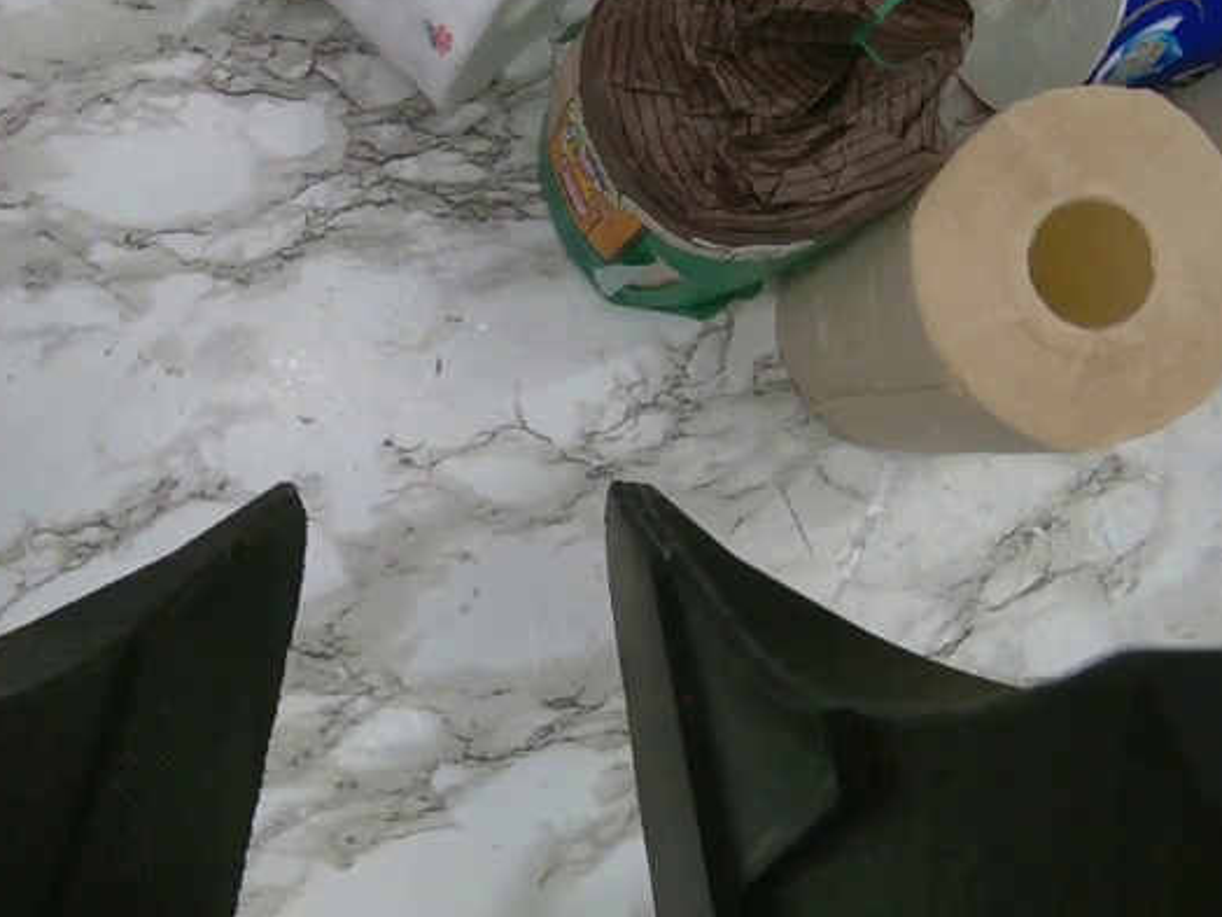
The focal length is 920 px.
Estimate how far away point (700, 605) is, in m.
0.093
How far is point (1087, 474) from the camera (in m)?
0.380
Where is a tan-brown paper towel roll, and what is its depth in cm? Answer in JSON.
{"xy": [1048, 306], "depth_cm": 26.8}
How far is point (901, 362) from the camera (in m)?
0.284
